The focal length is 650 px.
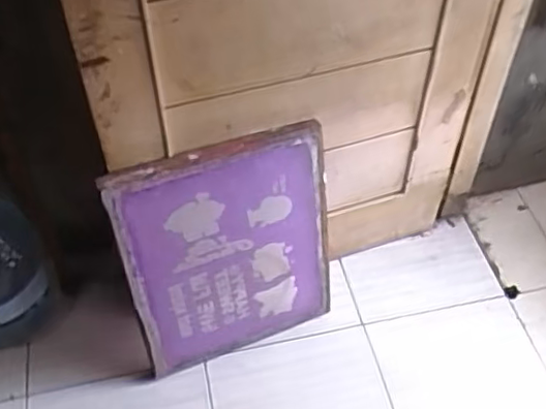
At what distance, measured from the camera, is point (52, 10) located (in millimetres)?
1040

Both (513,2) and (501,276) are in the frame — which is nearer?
(513,2)

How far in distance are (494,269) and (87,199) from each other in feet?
3.501

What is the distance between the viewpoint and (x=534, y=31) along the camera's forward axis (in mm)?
1423

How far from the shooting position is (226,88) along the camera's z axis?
3.890 feet

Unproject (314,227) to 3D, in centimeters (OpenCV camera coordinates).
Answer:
(9.4, 5.2, 144.7)

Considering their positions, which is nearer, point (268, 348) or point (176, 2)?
point (176, 2)

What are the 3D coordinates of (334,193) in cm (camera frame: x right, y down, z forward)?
(14.8, -2.6, 154.8)

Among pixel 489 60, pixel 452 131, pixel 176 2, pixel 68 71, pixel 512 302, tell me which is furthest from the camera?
pixel 512 302

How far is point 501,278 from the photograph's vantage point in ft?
5.656

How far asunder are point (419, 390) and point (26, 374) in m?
0.914

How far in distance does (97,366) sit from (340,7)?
1.001 meters

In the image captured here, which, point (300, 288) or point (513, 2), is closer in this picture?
point (513, 2)

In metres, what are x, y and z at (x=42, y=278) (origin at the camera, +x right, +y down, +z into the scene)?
(-0.522, 0.168, 1.520)

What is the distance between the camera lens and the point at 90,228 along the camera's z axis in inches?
60.09

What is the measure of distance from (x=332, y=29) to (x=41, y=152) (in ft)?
2.037

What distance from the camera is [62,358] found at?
1.571 meters

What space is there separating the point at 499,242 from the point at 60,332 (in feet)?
3.866

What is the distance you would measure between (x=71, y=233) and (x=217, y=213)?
0.412 m

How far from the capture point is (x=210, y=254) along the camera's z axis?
1.383 meters

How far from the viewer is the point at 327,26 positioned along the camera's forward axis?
3.819 feet

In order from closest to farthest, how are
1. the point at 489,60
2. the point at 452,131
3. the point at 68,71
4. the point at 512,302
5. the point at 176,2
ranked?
the point at 176,2 → the point at 68,71 → the point at 489,60 → the point at 452,131 → the point at 512,302

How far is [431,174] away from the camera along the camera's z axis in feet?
5.344
